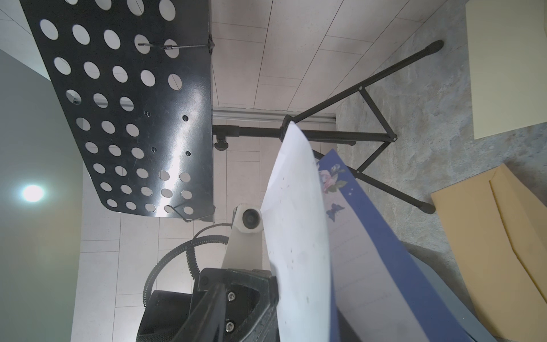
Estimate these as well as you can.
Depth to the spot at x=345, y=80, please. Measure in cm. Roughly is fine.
58 cm

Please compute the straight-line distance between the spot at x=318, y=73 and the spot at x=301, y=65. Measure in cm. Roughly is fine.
6 cm

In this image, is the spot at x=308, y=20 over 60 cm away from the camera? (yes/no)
no

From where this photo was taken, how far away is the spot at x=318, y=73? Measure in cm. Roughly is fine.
55 cm

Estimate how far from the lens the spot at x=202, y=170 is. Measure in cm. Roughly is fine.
40 cm

